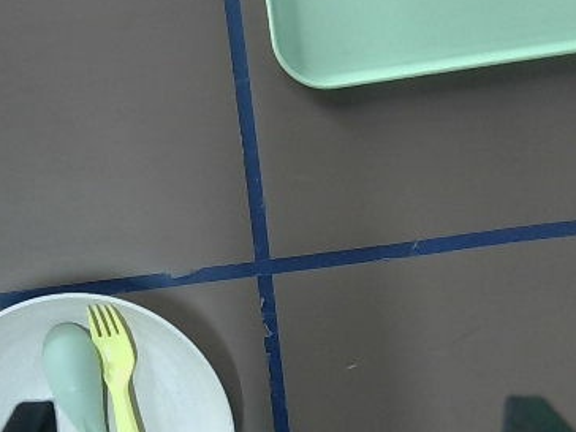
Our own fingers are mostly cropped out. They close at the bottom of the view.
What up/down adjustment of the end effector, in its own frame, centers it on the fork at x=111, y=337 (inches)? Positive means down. 3.6
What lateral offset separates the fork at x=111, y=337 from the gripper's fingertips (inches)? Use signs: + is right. -3.6
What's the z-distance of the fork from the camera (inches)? 19.0
